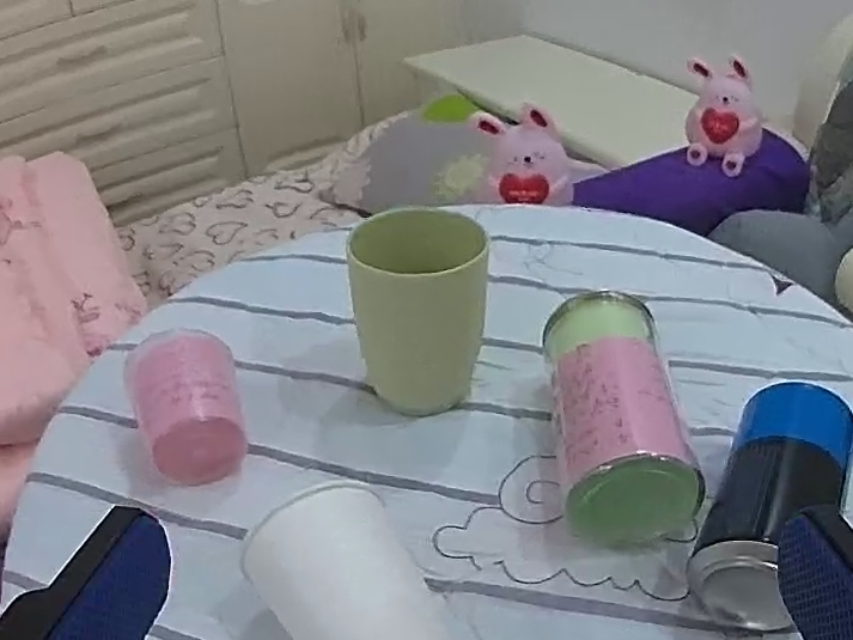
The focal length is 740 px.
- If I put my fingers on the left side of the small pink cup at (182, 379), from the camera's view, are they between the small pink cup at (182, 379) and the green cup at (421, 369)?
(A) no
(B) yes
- A
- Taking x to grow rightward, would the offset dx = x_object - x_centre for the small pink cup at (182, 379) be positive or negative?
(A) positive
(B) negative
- B
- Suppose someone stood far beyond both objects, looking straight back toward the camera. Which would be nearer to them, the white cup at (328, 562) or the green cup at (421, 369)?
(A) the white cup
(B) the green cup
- B
